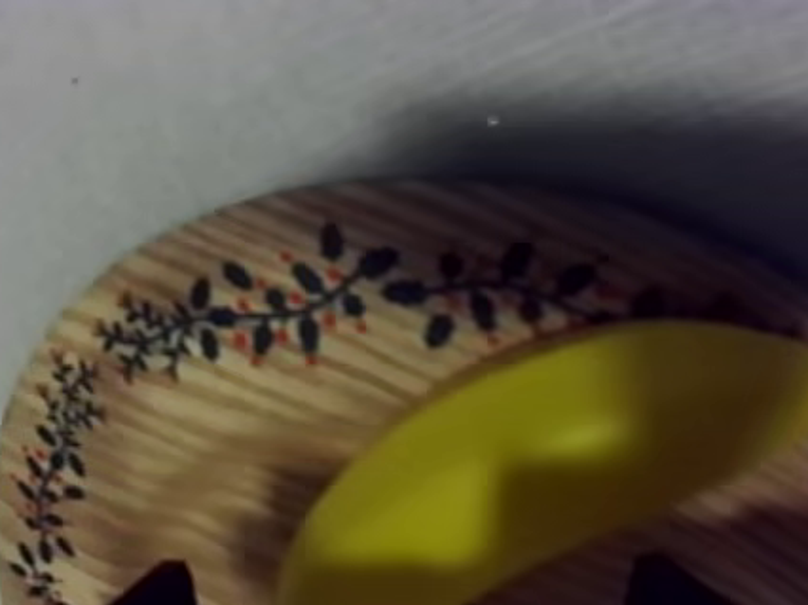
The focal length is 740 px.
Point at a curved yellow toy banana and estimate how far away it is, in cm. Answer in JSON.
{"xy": [556, 463], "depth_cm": 11.7}
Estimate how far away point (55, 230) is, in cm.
18.5
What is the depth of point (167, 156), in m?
0.166
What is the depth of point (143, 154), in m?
0.168
